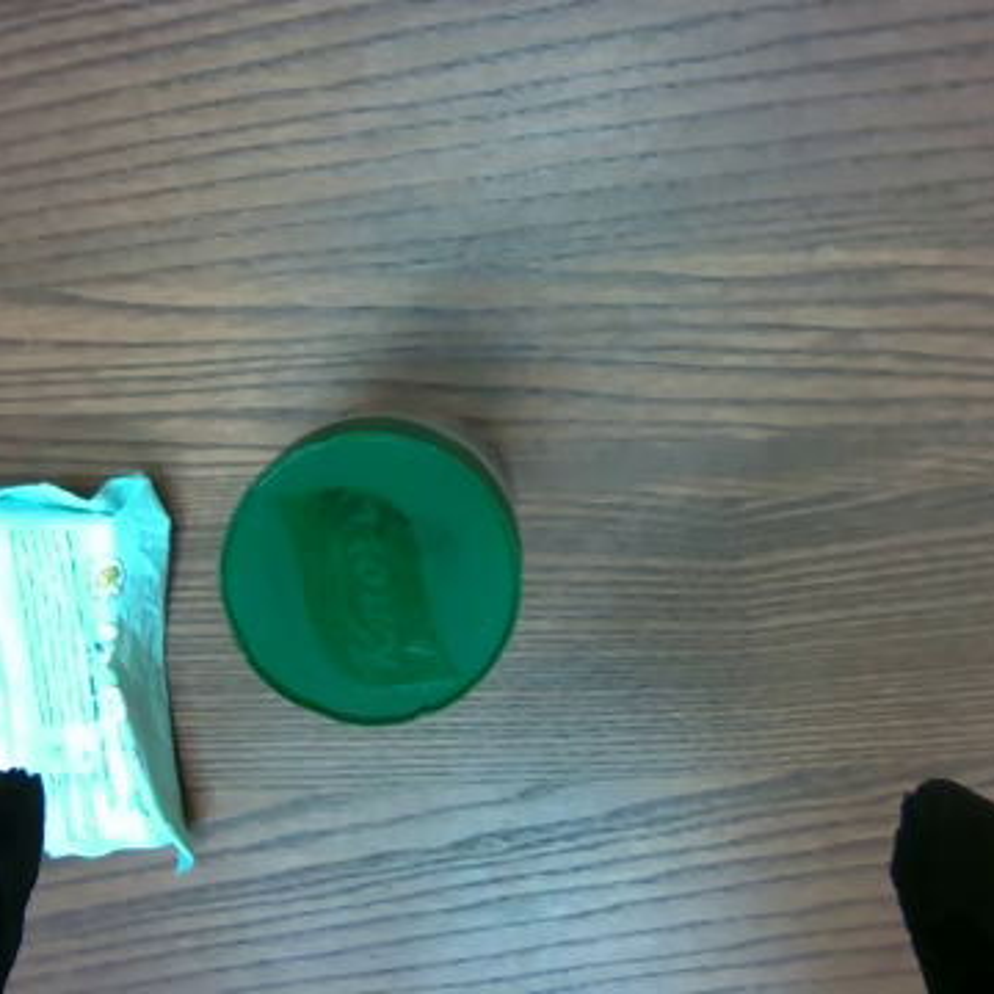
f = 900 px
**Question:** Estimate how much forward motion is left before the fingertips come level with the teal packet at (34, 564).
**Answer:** Approx. 14.6 cm.

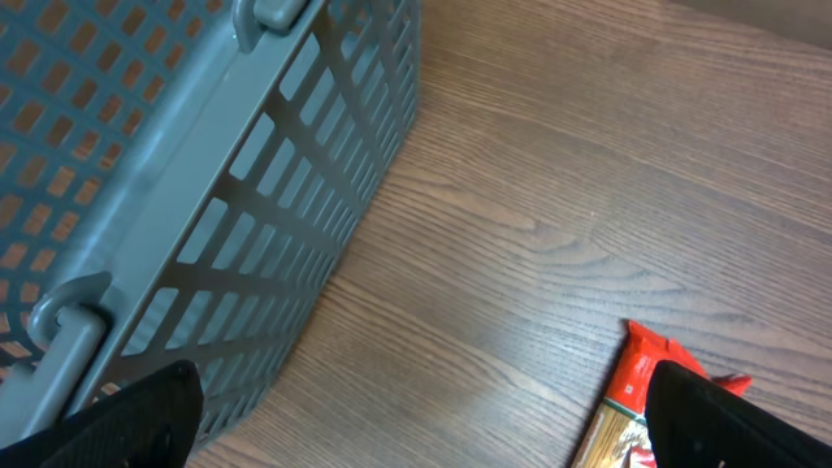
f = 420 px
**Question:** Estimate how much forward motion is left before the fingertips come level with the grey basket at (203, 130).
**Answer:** Approx. 4.7 cm.

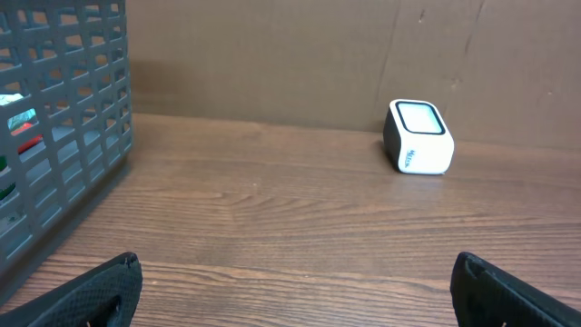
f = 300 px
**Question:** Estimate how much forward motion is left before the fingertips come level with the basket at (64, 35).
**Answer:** Approx. 20.0 cm.

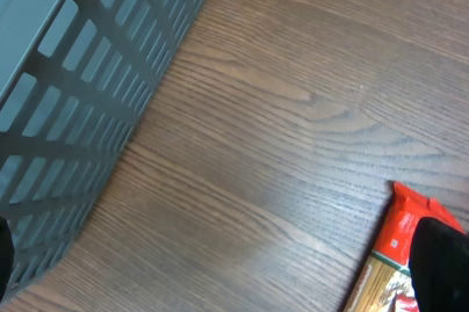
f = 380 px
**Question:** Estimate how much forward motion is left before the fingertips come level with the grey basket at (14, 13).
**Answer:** Approx. 6.7 cm.

